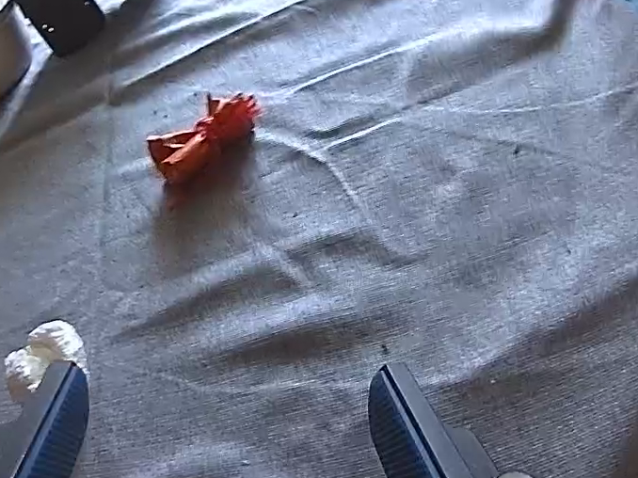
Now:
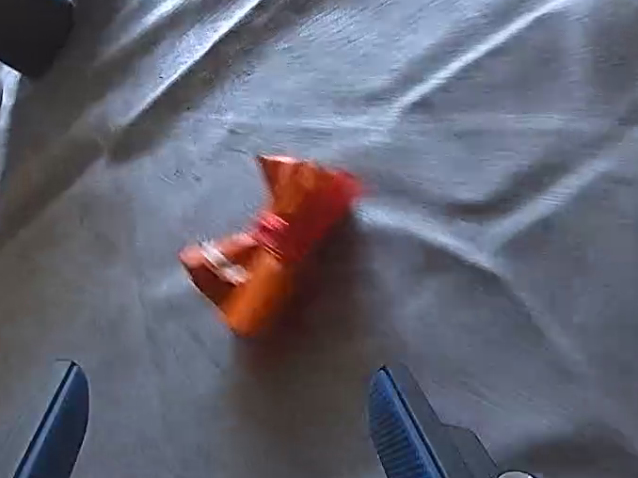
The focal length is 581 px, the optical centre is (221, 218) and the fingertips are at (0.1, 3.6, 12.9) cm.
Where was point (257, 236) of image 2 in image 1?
[196, 128]
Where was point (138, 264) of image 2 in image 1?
[110, 157]
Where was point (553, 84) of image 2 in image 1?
[386, 82]
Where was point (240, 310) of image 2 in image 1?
[173, 162]
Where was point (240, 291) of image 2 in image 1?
[176, 152]
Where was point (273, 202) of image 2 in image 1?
[209, 114]
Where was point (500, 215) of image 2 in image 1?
[333, 137]
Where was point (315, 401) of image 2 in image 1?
[204, 222]
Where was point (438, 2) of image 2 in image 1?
[340, 43]
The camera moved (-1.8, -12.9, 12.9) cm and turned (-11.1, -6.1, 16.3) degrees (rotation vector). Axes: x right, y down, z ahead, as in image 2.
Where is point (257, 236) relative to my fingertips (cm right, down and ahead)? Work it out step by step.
Same point in image 1: (196, 128)
Lens distortion: small
With the camera's turn undone = (196, 128) rotated by (11.1, 6.1, -16.3) degrees = (216, 12)
Disparity in y = 12 - 236 = -224 px
Pixels from centre = 12 - 218 = -206 px
Depth = (focal length * move down - pixels from centre * move ahead) / disparity = (581 * (-12.9) - (-206) * 12.9) / (-224) = (-7494.9 - (-2657.4)) / (-224) = -4837.5 / (-224) = 21.6 cm
Right of the camera = (x - centre x) * depth / focal length = (257 - 221) * 21.6 / 581 = 1.3 cm
Down from the camera = (y - centre y) * depth / focal length = (236 - 218) * 21.6 / 581 = 0.7 cm
Offset = (right, down, depth) - fingertips = (1.3, 0.7, 21.6) - (0.1, 3.6, 12.9) = (1.2, -2.9, 8.7) cm
Would closing now pinch that exact spot? no
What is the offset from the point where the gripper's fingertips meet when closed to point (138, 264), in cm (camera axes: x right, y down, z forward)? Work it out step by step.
Same point in image 1: (110, 157)
Lens distortion: small
With the camera's turn undone = (110, 157) rotated by (11.1, 6.1, -16.3) degrees = (141, 69)
Disparity in y = 69 - 264 = -195 px
Pixels from centre = 69 - 218 = -149 px
Depth = (focal length * move down - pixels from centre * move ahead) / disparity = (581 * (-12.9) - (-149) * 12.9) / (-195) = (-7494.9 - (-1922.1)) / (-195) = -5572.8 / (-195) = 28.6 cm
Right of the camera = (x - centre x) * depth / focal length = (138 - 221) * 28.6 / 581 = -4.1 cm
Down from the camera = (y - centre y) * depth / focal length = (264 - 218) * 28.6 / 581 = 2.3 cm
Offset = (right, down, depth) - fingertips = (-4.1, 2.3, 28.6) - (0.1, 3.6, 12.9) = (-4.2, -1.3, 15.7) cm
Would closing now pinch that exact spot? no
